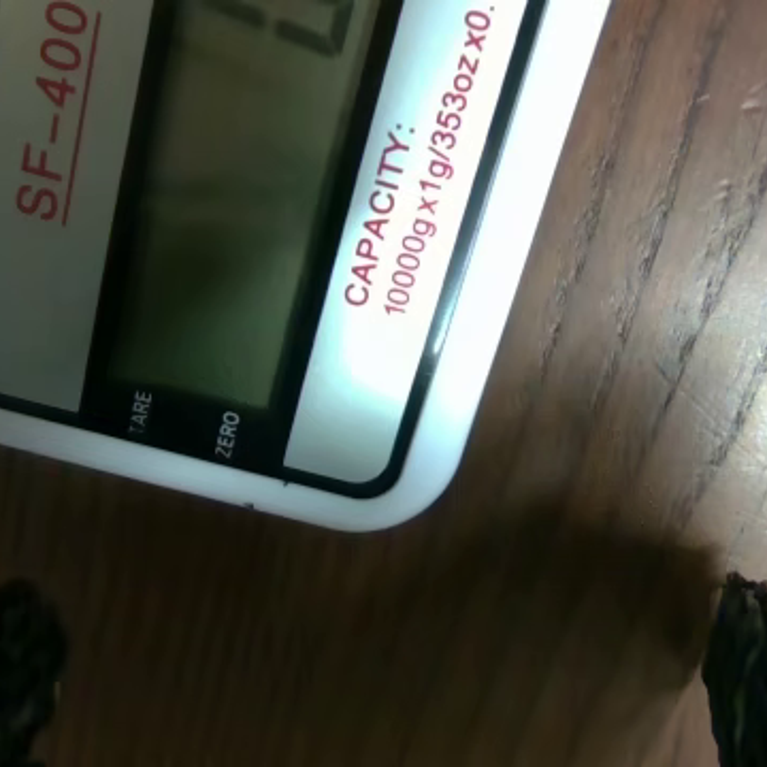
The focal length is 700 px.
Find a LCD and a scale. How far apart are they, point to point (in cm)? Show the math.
LCD: pixel (246, 124), depth ≈ 7.3 cm
Scale: pixel (118, 233), depth ≈ 7.6 cm
Offset across the image ≈ 1.8 cm
Depth offset = 7.6 - 7.3 = 0.3 cm
Total distance = √(offset across the image² + depth offset²) = √(1.8² + 0.3²) = 1.8 cm
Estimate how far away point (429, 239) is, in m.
0.077
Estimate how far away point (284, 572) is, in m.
0.105
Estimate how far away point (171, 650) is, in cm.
11.0
